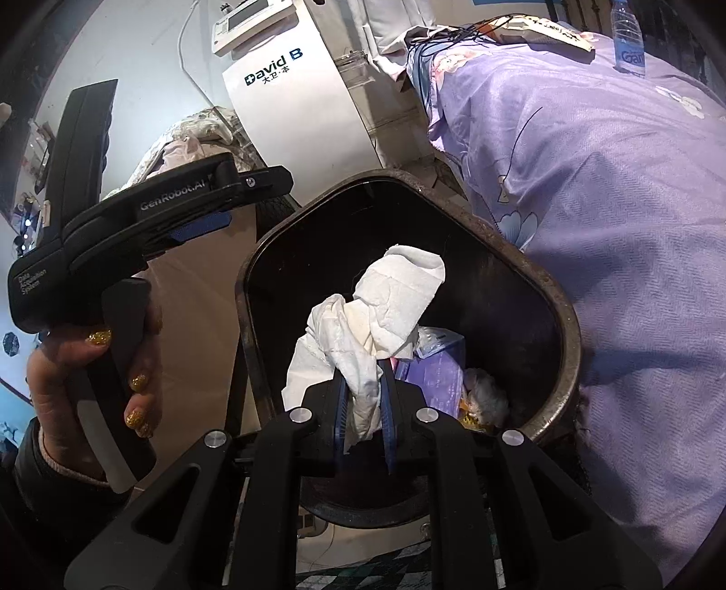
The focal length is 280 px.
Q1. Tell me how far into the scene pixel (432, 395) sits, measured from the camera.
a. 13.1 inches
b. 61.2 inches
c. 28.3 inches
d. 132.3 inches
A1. a

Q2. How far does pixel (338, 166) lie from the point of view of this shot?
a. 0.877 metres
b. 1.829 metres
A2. a

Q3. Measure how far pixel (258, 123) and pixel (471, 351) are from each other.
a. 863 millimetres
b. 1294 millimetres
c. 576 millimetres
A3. a

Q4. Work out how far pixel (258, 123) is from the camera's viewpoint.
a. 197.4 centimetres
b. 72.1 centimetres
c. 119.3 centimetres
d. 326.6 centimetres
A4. b

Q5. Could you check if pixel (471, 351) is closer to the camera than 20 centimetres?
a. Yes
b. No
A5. b

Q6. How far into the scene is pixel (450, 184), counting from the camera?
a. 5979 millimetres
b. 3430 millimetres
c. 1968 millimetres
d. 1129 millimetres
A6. d

